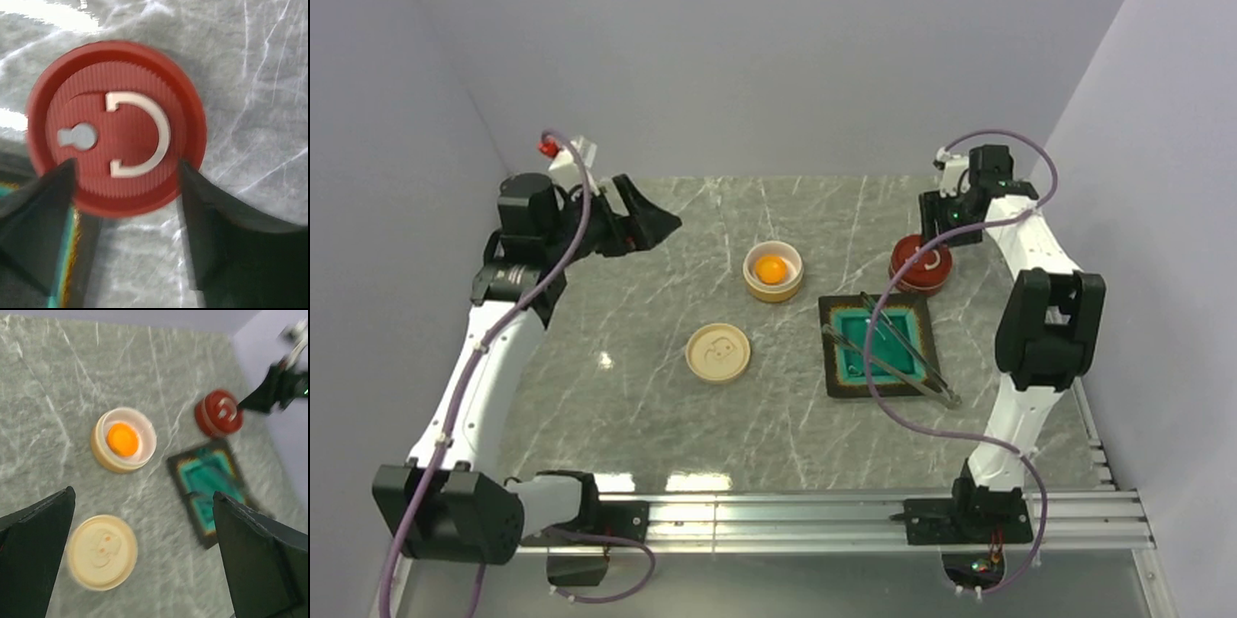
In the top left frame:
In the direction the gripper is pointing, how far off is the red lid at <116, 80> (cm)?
Approx. 5.3 centimeters
